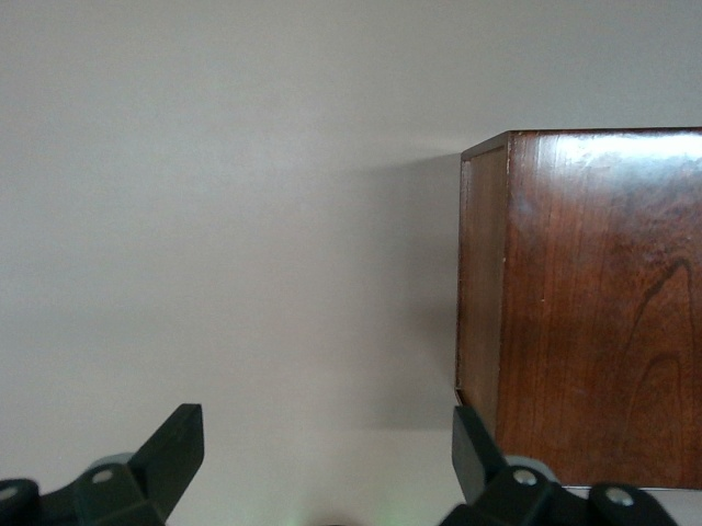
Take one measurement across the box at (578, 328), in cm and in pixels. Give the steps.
Physical size ≈ 33.8 cm
Opposite edges: (578, 130), (578, 483)
Apparent size = 483 - 130 = 353 px
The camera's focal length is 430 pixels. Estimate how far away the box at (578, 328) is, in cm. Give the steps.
Distance = focal length · physical size / apparent size = 430 · 33.8 / 353 = 41.2 cm
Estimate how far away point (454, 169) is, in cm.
58.0
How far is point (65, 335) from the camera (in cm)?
65.3
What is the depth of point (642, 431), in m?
0.406
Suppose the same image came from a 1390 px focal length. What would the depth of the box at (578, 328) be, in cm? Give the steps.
Distance = focal length · physical size / apparent size = 1390 · 33.8 / 353 = 133.1 cm
